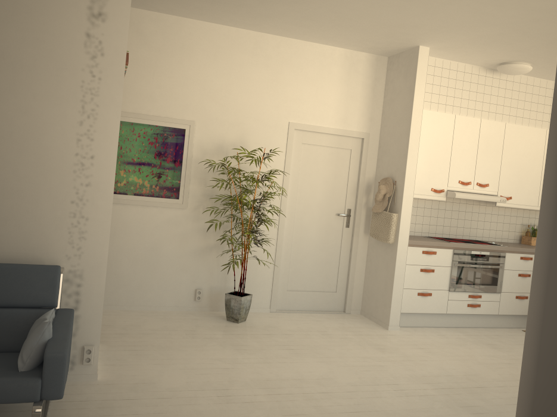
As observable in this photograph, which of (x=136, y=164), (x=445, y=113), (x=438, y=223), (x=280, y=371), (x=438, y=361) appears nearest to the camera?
(x=280, y=371)

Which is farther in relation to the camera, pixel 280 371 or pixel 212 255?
pixel 212 255

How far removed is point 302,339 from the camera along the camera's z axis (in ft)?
15.7

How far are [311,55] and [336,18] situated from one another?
2.93 feet

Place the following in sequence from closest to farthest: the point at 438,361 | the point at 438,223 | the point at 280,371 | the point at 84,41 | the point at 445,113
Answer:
1. the point at 84,41
2. the point at 280,371
3. the point at 438,361
4. the point at 445,113
5. the point at 438,223

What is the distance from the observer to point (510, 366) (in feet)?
15.2

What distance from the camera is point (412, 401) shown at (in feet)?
11.9

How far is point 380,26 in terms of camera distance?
15.7 ft

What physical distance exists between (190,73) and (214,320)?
2.43 meters

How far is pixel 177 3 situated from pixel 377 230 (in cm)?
301

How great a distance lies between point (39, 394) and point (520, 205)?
18.1 ft

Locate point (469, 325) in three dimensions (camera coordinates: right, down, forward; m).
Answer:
(2.10, 1.29, 5.88)

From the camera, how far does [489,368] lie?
4527 mm

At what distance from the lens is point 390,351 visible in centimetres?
470

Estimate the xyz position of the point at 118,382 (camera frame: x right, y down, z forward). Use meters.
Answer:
(-1.04, 1.13, 3.44)

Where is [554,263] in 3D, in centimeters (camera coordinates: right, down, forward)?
(24, 5, 46)

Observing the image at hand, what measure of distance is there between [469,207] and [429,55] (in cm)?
192

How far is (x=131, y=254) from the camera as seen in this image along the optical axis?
16.9 feet

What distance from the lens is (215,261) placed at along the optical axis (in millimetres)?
5412

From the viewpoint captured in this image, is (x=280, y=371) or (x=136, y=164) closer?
(x=280, y=371)

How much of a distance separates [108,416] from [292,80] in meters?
3.75

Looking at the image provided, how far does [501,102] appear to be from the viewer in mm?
5997

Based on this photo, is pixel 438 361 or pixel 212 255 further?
pixel 212 255
